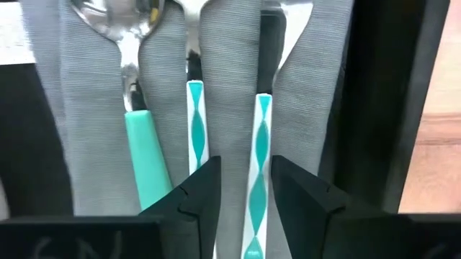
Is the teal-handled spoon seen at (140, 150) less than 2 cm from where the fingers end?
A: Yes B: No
B

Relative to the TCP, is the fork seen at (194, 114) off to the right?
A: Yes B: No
B

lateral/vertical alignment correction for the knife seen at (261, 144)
right: 0.4 cm, up: 1.3 cm

